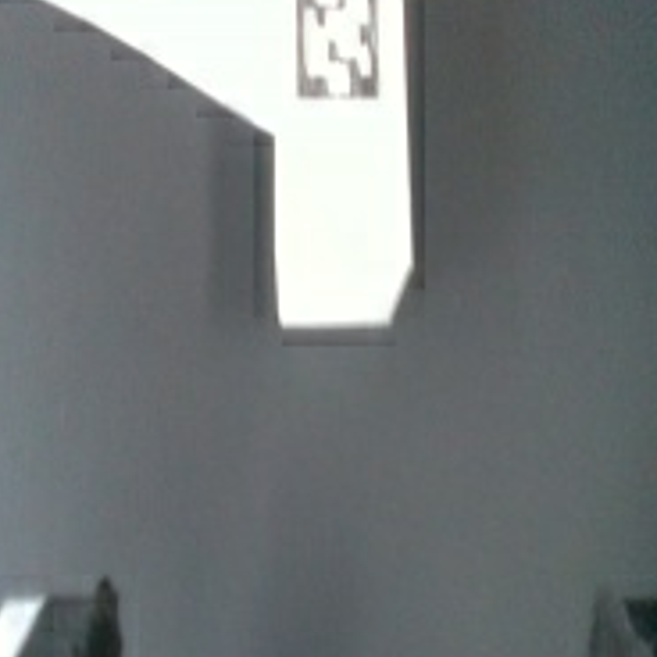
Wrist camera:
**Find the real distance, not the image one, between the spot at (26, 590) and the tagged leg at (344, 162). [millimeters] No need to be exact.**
98 millimeters

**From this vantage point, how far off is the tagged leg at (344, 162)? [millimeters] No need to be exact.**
129 millimeters

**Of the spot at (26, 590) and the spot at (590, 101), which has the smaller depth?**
the spot at (26, 590)

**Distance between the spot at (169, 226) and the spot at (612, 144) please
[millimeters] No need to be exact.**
127 millimeters

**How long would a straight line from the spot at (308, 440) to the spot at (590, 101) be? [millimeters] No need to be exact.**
100 millimeters

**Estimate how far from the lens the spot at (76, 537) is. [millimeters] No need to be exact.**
141 millimeters

